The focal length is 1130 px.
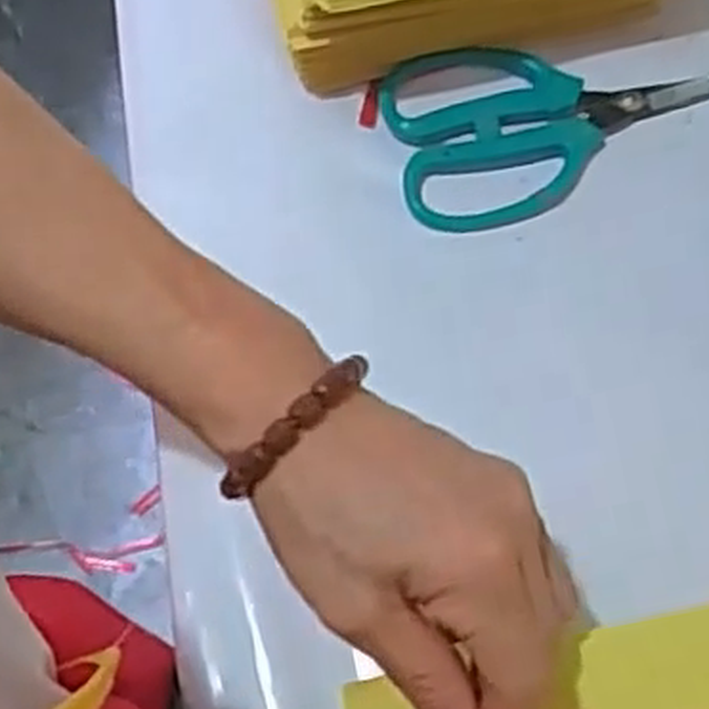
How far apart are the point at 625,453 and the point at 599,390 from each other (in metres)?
0.03

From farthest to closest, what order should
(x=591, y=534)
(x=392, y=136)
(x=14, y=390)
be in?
(x=14, y=390), (x=591, y=534), (x=392, y=136)

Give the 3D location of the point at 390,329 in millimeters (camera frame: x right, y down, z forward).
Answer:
(16, -11, 500)

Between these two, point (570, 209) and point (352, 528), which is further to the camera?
point (570, 209)

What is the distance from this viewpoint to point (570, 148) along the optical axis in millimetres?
460

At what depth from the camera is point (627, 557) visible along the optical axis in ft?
1.71

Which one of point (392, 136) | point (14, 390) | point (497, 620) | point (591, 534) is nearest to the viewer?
point (497, 620)

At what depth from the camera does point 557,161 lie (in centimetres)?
46.5

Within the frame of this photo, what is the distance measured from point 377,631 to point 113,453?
109.7 cm

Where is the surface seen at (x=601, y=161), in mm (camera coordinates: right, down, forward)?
(103, -81, 473)

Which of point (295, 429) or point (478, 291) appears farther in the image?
point (478, 291)

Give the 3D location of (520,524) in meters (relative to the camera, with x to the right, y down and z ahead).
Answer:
(0.045, 0.046, 0.311)

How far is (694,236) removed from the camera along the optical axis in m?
0.48

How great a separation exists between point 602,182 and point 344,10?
132 mm

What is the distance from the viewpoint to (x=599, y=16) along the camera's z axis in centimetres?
48.8

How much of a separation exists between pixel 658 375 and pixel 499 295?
0.08 m

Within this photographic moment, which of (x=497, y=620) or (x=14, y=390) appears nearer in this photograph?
(x=497, y=620)

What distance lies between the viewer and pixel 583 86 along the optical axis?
473 millimetres

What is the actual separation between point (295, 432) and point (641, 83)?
25.8 cm

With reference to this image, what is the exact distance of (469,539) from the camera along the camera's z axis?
0.959ft

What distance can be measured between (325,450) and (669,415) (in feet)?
0.81

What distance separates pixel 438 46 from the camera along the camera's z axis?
47.2cm

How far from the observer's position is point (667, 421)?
0.51m
